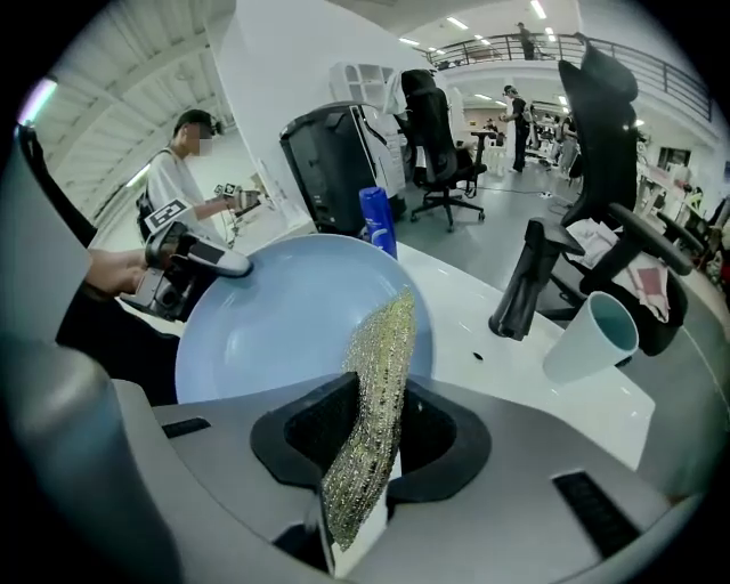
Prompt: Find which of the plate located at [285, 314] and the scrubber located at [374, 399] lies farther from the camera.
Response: plate

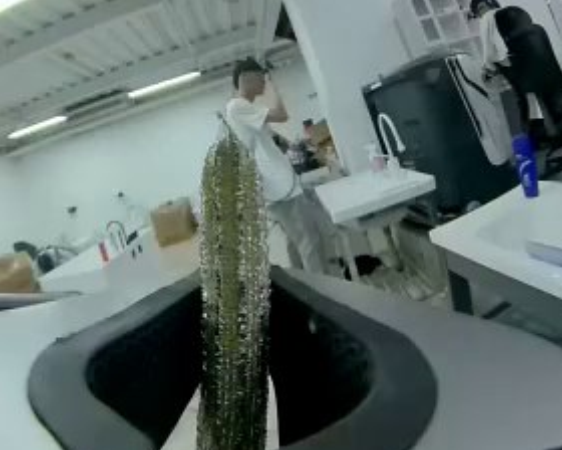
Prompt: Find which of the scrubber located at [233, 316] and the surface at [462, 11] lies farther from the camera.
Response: surface at [462, 11]

